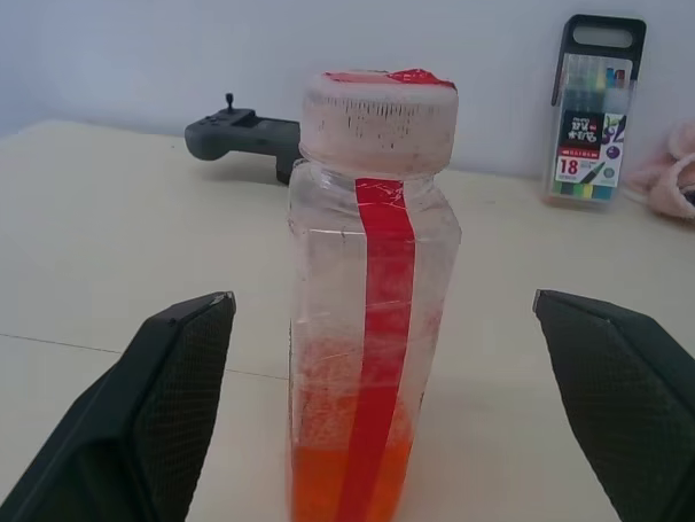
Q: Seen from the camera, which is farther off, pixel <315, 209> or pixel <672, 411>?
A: pixel <315, 209>
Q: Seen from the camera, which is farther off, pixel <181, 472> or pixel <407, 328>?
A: pixel <407, 328>
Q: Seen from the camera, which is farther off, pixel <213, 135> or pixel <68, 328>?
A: pixel <213, 135>
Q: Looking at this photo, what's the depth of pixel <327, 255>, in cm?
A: around 10.4 cm
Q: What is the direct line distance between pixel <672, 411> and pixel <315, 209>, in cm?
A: around 7.6 cm
